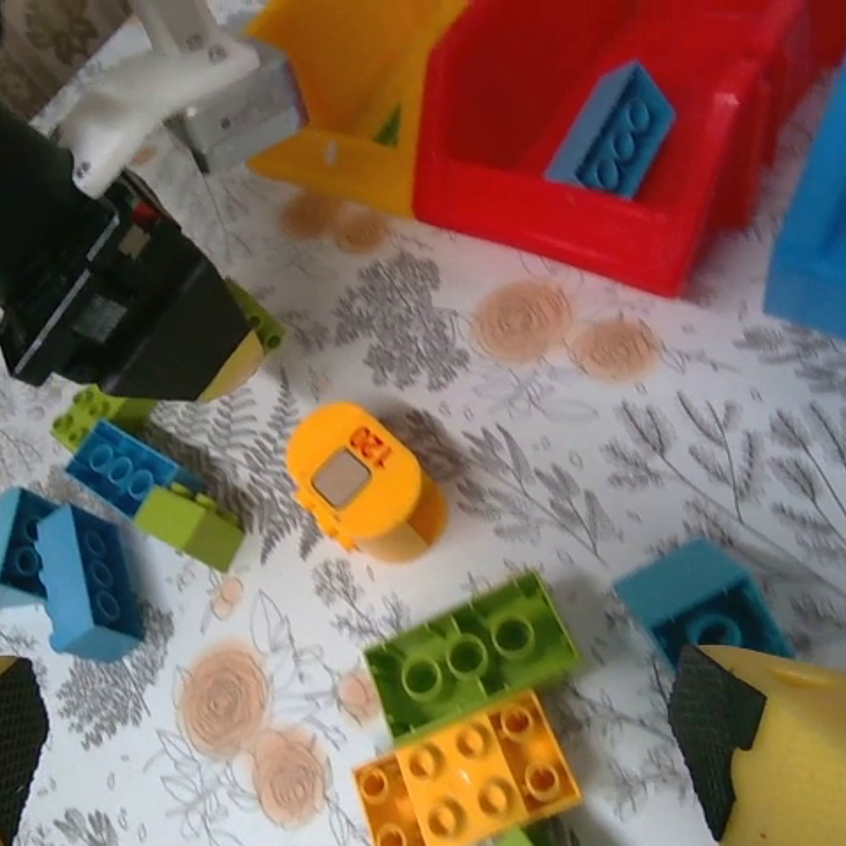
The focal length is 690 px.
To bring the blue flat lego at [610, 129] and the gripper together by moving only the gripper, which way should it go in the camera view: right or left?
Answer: right
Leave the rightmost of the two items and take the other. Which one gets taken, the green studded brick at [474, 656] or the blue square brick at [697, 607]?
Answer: the green studded brick
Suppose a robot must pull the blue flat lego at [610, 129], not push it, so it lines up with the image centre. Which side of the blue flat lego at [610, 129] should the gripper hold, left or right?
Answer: left
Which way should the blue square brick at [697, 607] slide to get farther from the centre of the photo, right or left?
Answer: right
